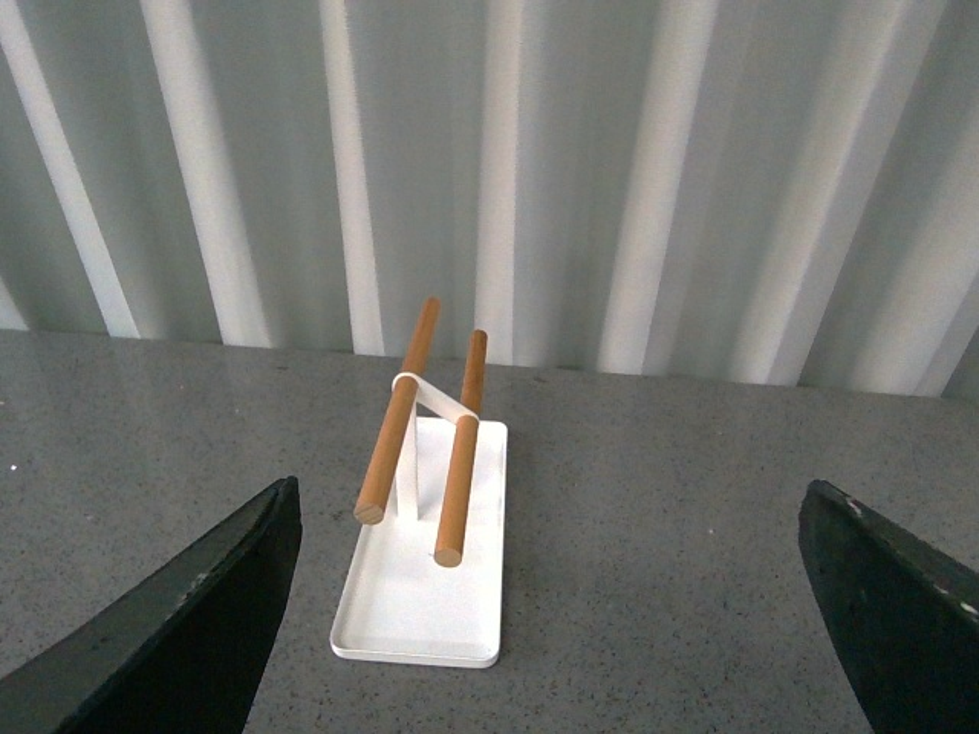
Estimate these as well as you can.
### How far are you from the white tray at (421,604)? Measure from the fingertips. Measure in mm.
Approx. 336 millimeters.

